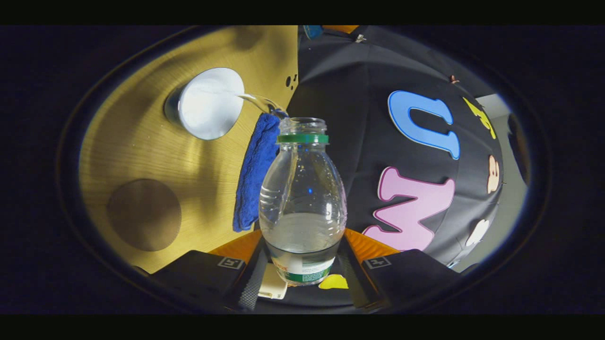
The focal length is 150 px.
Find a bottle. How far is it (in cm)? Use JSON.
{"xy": [303, 199], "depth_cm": 9.3}
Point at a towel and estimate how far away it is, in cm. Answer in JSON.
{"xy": [261, 152], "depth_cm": 32.7}
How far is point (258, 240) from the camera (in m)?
0.114
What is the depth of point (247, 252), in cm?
9.2
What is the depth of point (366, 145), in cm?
43.3
